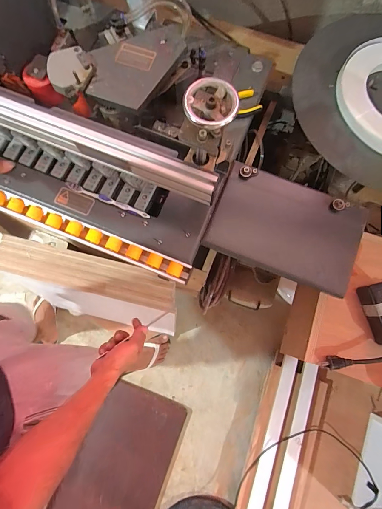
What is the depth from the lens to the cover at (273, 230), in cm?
57.9
